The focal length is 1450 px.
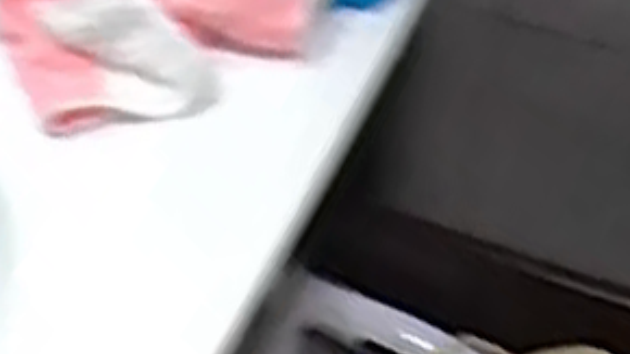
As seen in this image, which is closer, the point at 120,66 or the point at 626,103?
the point at 120,66

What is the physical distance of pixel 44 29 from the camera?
628 mm

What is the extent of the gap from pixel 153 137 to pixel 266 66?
59 mm

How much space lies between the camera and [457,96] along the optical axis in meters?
1.037

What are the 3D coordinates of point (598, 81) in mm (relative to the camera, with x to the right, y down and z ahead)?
(184, -62, 941)

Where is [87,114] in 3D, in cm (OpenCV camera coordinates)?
(-9.6, -2.7, 61.4)

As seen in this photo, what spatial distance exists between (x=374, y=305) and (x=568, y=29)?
0.709ft

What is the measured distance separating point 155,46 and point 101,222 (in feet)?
0.257

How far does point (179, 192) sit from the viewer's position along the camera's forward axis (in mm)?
607

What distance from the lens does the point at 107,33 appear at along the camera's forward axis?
62.2 centimetres

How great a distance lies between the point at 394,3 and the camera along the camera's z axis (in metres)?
0.679

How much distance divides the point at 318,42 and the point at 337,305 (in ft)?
1.026

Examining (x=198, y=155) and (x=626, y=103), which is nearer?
(x=198, y=155)

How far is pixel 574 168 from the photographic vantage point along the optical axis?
3.364 feet

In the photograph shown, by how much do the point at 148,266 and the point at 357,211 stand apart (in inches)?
15.48

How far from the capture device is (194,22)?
24.87 inches

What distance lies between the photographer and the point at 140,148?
61.7cm

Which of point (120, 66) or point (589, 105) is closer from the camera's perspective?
point (120, 66)

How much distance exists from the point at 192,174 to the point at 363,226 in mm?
400

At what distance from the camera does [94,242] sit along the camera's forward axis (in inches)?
24.37

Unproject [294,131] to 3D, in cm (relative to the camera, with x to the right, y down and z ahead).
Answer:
(-0.8, -1.8, 58.3)
